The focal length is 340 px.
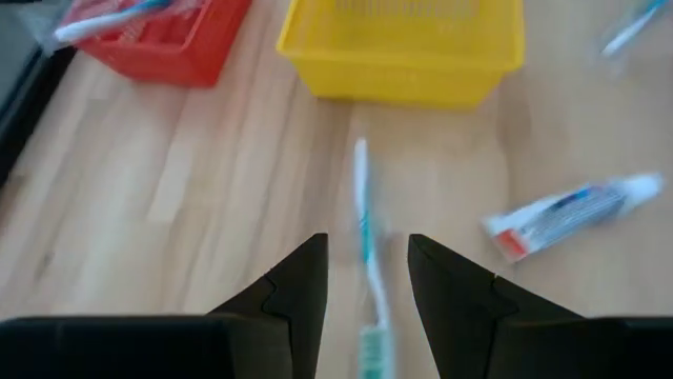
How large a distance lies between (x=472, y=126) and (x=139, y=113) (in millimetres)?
270

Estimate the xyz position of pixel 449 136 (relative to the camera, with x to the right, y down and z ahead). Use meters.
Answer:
(0.080, -0.041, 0.248)

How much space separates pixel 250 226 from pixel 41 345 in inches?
8.00

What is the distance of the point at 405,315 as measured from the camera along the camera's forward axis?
0.669 ft

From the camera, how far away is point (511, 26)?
0.711 ft

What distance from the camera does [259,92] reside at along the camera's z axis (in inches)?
11.07

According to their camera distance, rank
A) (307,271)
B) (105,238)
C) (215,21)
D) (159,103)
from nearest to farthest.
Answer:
1. (307,271)
2. (105,238)
3. (215,21)
4. (159,103)

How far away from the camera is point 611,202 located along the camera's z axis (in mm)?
195

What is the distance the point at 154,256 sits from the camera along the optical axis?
235 millimetres

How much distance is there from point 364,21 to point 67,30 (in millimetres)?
222

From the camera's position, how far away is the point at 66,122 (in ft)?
0.950

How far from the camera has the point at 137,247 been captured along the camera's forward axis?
0.238 m

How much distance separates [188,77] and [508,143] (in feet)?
0.827

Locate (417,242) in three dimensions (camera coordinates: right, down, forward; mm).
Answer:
(23, 14, 98)

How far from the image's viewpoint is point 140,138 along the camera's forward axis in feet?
0.903

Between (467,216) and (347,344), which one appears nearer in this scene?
(347,344)

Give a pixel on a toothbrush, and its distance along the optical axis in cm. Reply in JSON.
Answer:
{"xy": [366, 247], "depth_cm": 21.2}

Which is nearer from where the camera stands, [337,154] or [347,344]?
[347,344]
